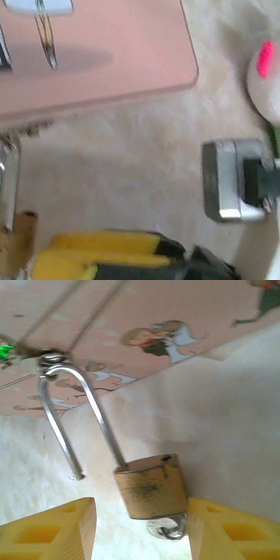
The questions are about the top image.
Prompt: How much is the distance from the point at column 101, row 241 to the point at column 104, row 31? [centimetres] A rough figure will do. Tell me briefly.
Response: About 12 cm.

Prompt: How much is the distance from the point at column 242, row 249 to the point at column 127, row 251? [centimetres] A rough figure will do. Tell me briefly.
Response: About 6 cm.

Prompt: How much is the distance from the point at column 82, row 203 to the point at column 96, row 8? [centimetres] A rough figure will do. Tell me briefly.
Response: About 14 cm.

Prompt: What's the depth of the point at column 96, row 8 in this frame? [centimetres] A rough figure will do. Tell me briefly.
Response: Looks like 18 cm.

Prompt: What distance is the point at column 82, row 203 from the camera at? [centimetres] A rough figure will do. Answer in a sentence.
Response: Its depth is about 27 cm.

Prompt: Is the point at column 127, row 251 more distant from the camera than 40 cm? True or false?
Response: false

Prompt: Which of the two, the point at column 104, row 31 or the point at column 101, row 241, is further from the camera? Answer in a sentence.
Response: The more distant is the point at column 101, row 241.

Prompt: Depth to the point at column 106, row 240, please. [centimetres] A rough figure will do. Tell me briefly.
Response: Estimated at 23 cm.

